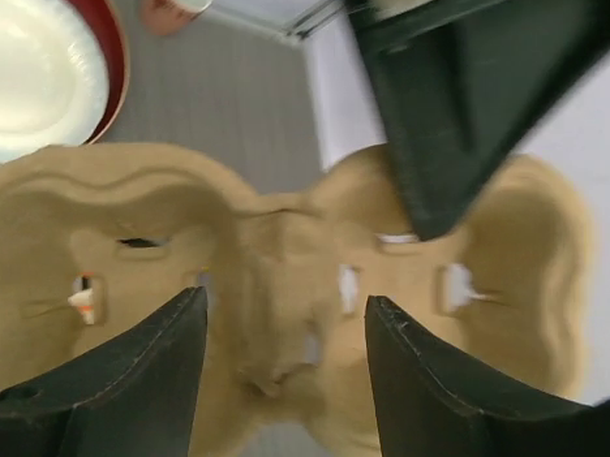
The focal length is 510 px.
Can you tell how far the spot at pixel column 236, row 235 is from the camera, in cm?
16.7 cm.
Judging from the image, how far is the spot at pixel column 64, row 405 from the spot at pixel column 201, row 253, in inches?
4.9 in.
